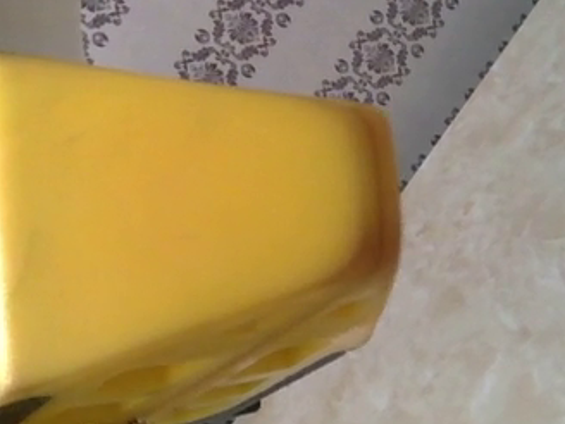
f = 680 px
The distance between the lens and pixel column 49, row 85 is 6 centimeters.
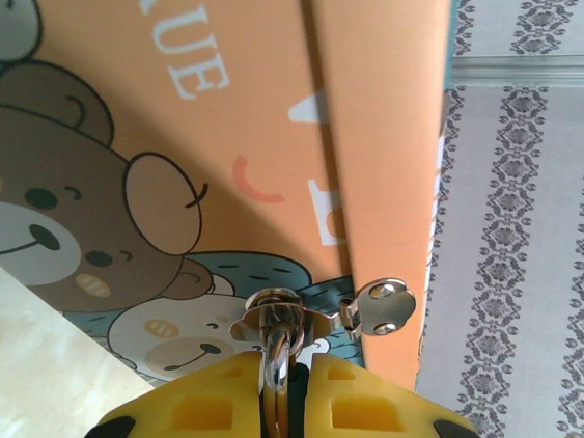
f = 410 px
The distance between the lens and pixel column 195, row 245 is 7 centimeters.
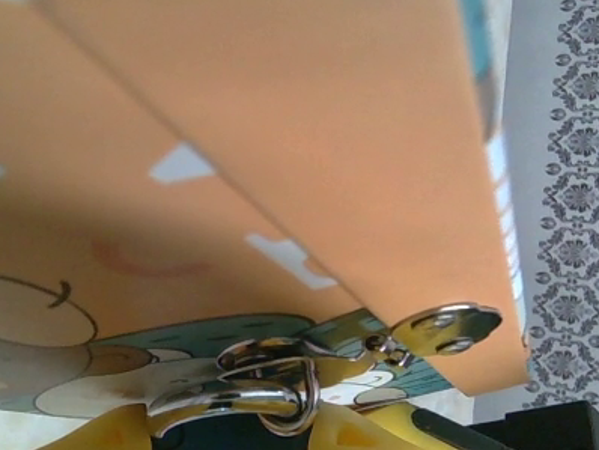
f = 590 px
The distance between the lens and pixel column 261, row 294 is 6 centimeters.
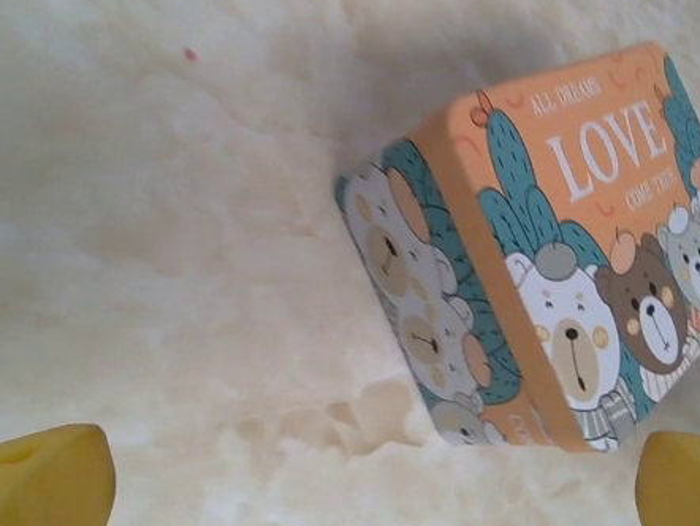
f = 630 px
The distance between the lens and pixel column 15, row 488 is 7 centimeters.
